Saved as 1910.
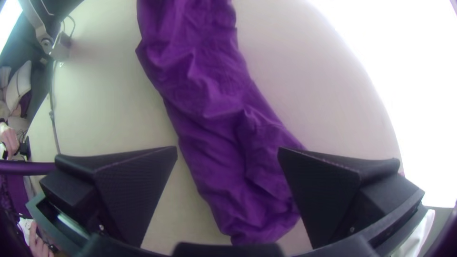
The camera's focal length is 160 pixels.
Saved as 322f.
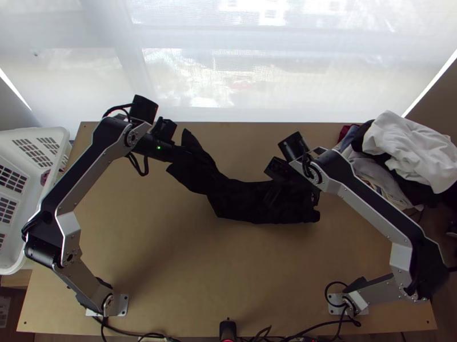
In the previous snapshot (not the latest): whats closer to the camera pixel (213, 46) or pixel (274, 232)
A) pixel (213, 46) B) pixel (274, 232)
B
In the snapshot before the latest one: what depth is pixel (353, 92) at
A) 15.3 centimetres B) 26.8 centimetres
B
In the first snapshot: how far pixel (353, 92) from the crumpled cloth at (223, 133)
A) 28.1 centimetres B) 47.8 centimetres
A
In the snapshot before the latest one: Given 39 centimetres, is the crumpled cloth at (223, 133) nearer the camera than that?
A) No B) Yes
B
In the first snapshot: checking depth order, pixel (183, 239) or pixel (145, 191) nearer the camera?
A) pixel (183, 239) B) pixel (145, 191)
B
